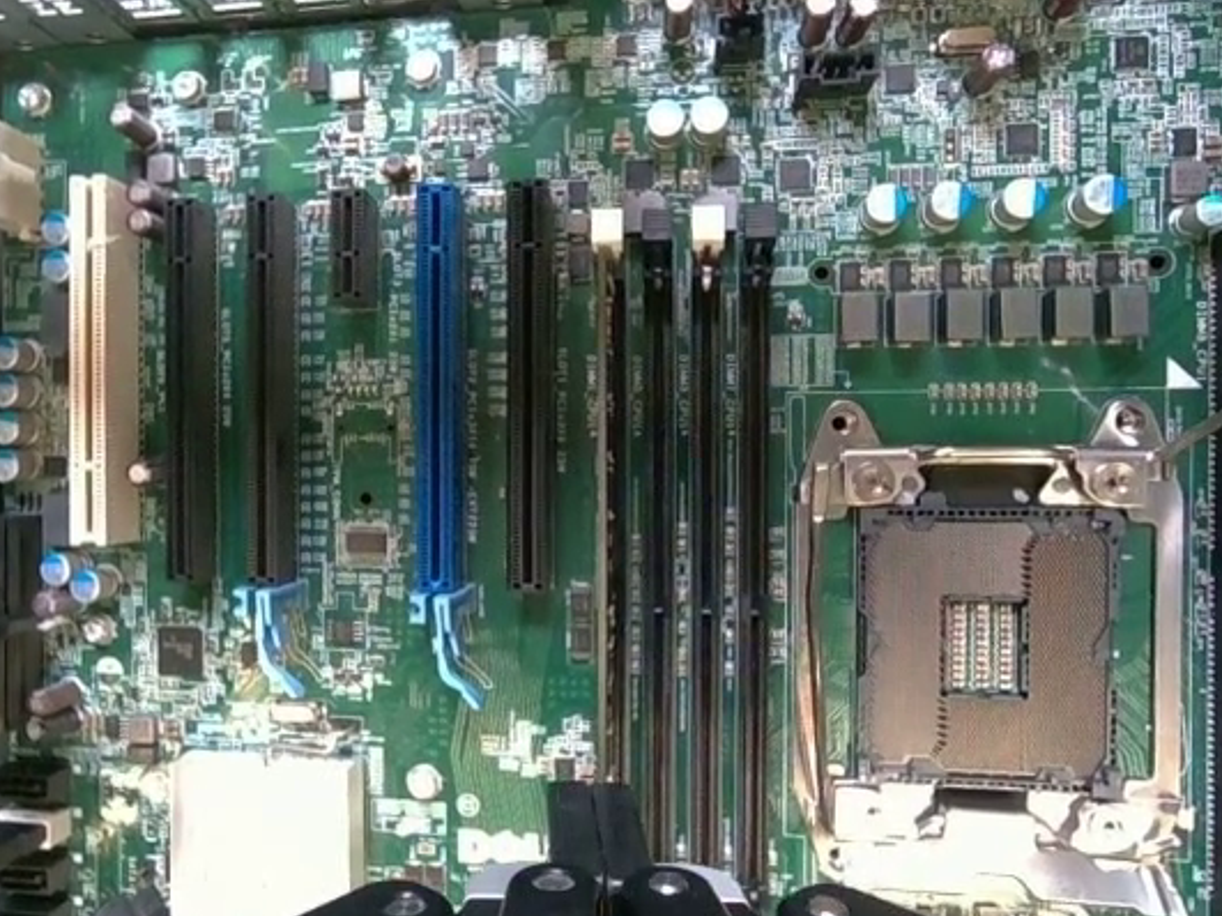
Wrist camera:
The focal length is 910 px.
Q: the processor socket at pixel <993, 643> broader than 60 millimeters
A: Nope
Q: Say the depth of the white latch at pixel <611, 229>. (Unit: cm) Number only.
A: 18.5
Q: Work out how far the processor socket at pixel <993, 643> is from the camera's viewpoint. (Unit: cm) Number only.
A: 19.0
